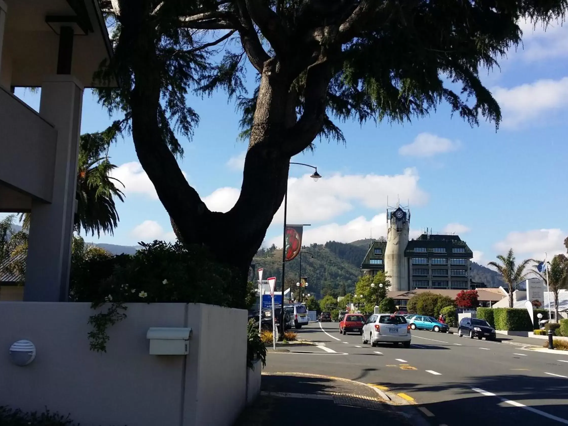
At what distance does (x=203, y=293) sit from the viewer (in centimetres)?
706

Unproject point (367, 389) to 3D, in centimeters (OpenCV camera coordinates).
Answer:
(181, 385, 1406)

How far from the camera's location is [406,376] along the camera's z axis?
17738 mm

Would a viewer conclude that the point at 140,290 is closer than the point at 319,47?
Yes

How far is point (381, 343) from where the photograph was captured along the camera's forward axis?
113 ft

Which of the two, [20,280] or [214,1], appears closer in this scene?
[214,1]

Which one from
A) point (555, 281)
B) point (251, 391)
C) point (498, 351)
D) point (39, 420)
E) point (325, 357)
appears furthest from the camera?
point (555, 281)

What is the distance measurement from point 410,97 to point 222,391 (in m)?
7.76

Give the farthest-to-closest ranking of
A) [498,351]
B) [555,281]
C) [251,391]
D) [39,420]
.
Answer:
[555,281], [498,351], [251,391], [39,420]

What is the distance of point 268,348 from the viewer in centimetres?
2797

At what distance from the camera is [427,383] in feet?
53.2

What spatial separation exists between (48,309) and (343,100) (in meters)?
9.71

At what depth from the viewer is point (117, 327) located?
6745 millimetres

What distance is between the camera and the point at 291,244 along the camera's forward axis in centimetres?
2983

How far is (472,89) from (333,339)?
91.8 ft

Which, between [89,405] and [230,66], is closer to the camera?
[89,405]

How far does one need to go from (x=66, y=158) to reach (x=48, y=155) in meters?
0.35

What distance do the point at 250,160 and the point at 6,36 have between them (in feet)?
15.2

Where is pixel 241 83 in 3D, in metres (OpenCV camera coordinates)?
(-1.05, -3.20, 15.97)

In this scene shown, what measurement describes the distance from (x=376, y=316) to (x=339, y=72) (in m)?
21.9

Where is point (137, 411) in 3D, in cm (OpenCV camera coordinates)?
(-152, 205, 667)

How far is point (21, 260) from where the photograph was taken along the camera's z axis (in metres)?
26.6

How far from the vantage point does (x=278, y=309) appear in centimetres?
4738
